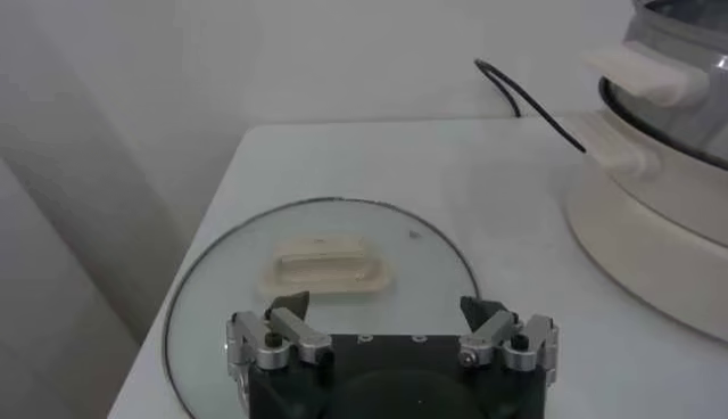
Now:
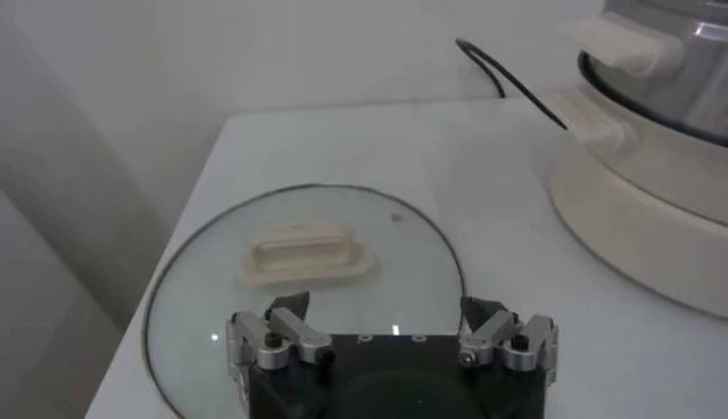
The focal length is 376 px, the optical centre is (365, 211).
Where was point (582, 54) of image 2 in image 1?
[604, 80]
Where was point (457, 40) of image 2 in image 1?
[476, 61]
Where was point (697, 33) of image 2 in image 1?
[720, 66]
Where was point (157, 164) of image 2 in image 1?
[177, 172]
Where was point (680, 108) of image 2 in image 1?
[703, 138]
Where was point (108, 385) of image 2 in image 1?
[128, 389]
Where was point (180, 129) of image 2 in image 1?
[201, 138]
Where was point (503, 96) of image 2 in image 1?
[519, 115]
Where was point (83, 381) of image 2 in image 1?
[94, 384]
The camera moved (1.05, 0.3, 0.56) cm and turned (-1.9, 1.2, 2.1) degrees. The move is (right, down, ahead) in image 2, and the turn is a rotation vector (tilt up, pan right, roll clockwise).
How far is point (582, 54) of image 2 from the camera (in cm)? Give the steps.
Same point in image 1: (604, 80)
Lens distortion: small
With the camera's turn undone = (604, 80) rotated by (1.9, -1.2, -2.1) degrees = (591, 59)
Parallax in x = 591 − 582 = 9 px, too small to triangulate
Depth by eye ≈ 34.6 cm
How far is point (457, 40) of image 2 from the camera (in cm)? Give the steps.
Same point in image 1: (476, 61)
Lens distortion: small
With the camera's turn undone = (476, 61) rotated by (1.9, -1.2, -2.1) degrees = (463, 43)
Parallax in x = 463 − 457 = 6 px, too small to triangulate
Depth by eye ≈ 55.1 cm
